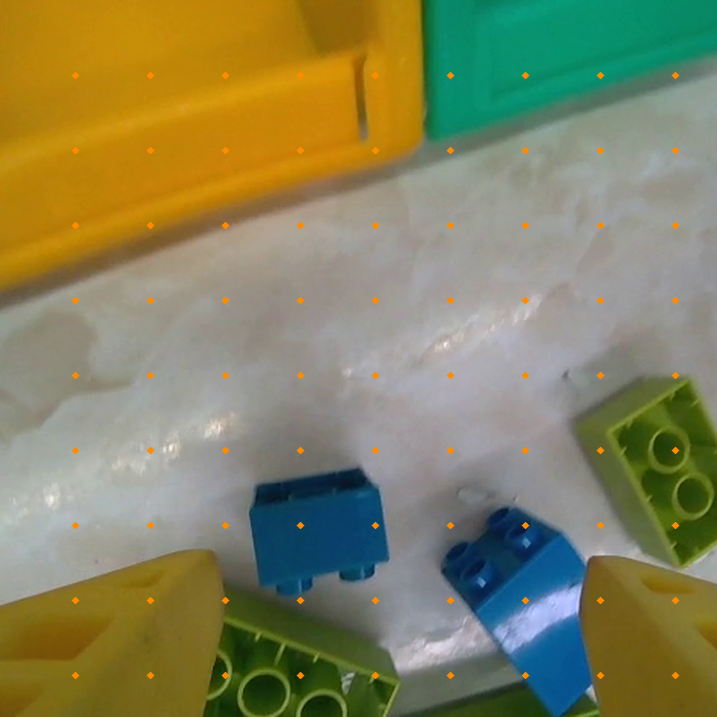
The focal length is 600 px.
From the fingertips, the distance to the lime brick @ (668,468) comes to 4.4 in.
